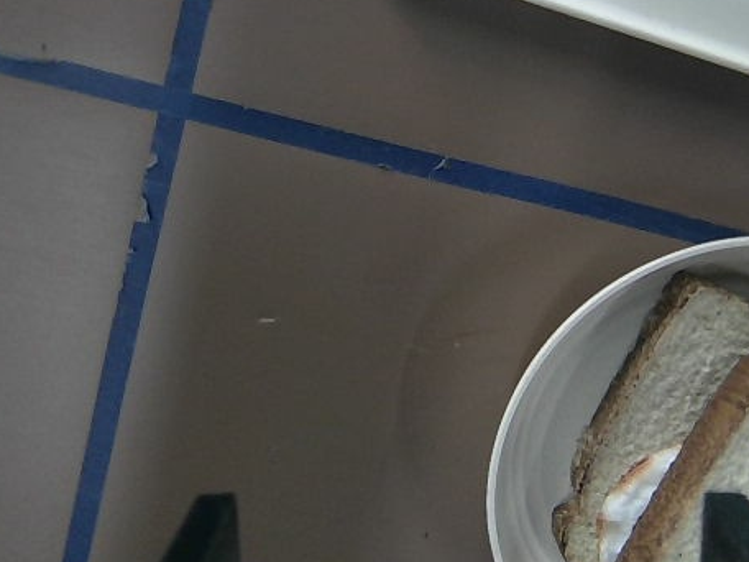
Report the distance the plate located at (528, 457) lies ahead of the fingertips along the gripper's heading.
13.9 centimeters
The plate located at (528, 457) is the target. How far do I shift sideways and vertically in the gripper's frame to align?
right by 3.6 centimeters, down by 4.5 centimeters
